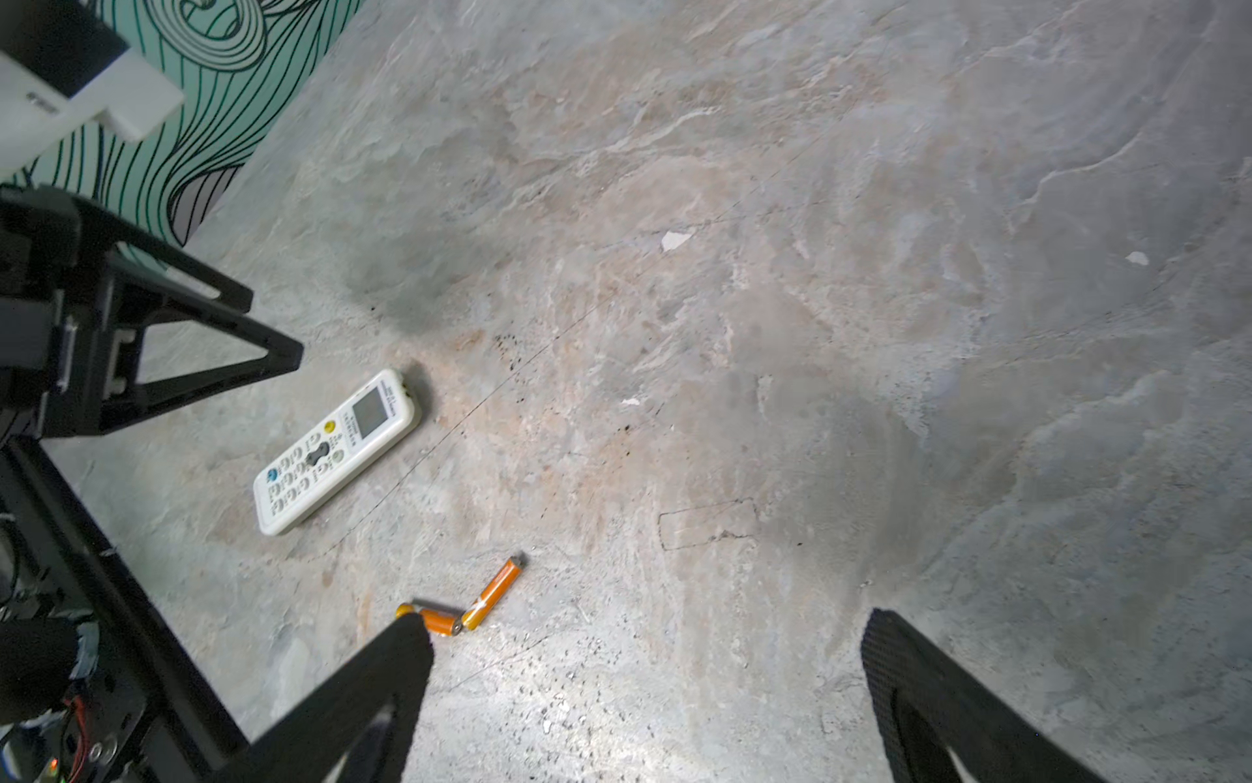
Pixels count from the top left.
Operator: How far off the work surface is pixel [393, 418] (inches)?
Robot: 1 inch.
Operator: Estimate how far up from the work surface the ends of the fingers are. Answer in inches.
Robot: 6 inches.
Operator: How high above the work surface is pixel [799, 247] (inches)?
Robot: 0 inches.
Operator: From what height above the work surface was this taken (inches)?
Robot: 10 inches.
